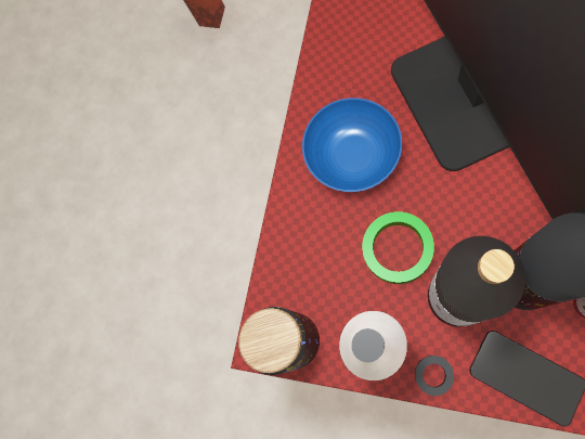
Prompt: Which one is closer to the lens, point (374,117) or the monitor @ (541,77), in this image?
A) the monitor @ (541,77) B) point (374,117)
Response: A

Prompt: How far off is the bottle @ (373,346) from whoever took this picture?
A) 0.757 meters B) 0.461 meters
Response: B

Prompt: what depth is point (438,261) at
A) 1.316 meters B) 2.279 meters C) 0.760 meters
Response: C

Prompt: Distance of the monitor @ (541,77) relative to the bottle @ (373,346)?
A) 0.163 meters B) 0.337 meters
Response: B

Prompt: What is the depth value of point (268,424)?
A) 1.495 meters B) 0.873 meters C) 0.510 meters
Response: A

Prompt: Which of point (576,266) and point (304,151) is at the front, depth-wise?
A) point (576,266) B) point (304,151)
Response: A

